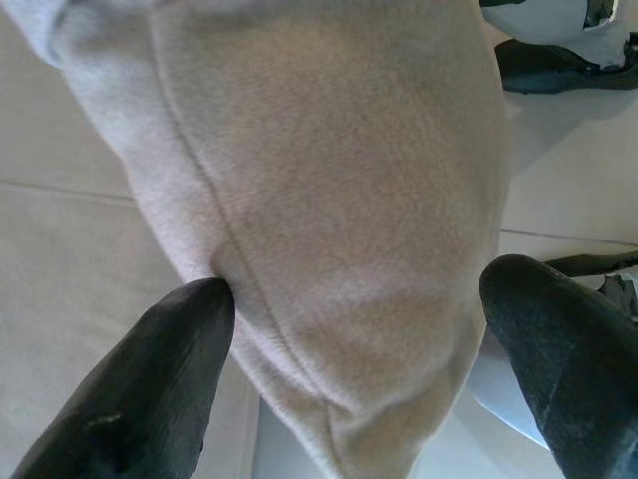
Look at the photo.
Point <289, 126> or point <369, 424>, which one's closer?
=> point <289, 126>
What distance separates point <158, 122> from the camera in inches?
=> 3.3
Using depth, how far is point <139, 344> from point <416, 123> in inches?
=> 2.8
